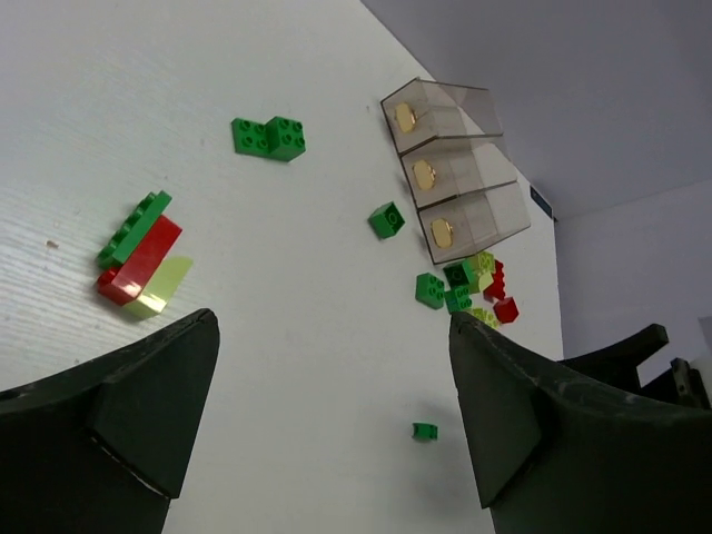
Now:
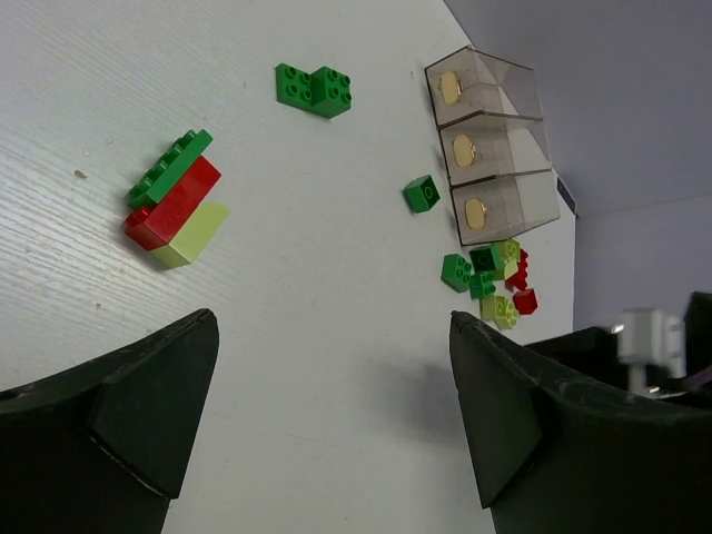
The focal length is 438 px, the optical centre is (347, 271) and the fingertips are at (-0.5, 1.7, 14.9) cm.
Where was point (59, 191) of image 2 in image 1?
[33, 262]
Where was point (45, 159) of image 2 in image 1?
[18, 235]
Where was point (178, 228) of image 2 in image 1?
[144, 283]
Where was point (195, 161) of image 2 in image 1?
[156, 221]
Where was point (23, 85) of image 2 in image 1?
out of view
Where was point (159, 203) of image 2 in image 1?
[125, 262]
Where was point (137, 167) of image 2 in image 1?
[105, 230]
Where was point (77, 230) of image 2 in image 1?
[52, 295]
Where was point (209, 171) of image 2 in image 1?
[170, 228]
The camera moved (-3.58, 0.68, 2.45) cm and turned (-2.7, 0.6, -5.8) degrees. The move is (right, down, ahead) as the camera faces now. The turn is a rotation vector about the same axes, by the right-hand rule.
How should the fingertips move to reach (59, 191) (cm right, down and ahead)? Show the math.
In image 1: (33, 262)
Lens distortion: small
With the camera's turn undone = (33, 262) rotated by (2.7, -0.6, 5.8) degrees = (28, 209)
Parallax in x = 28 - 59 = -31 px
Pixels from centre = 28 - 347 = -319 px
Depth = (focal length · move right - pixels from centre · move ahead) / parallax = (438 · (-3.58) - (-319) · 2.45) / (-31) = (-1568.04 - (-781.55)) / (-31) = -786.49 / (-31) = 25.4 cm
Right of the camera ≈ -16.9 cm
Down from the camera ≈ -4.7 cm
From the fingertips = (right, down, depth) - fingertips = (-16.9, -4.7, 25.4) - (-0.5, 1.7, 14.9) = (-16.4, -6.4, 10.5) cm
Between the fingers? no
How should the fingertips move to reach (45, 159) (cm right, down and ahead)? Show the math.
In image 1: (18, 235)
Lens distortion: small
With the camera's turn undone = (18, 235) rotated by (2.7, -0.6, 5.8) degrees = (15, 180)
Parallax in x = 15 - 45 = -30 px
Pixels from centre = 15 - 347 = -332 px
Depth = (focal length · move right - pixels from centre · move ahead) / parallax = (438 · (-3.58) - (-332) · 2.45) / (-30) = (-1568.04 - (-813.4)) / (-30) = -754.64 / (-30) = 25.2 cm
Right of the camera ≈ -17.7 cm
Down from the camera ≈ -6.5 cm
From the fingertips = (right, down, depth) - fingertips = (-17.7, -6.5, 25.2) - (-0.5, 1.7, 14.9) = (-17.2, -8.2, 10.3) cm
Between the fingers? no
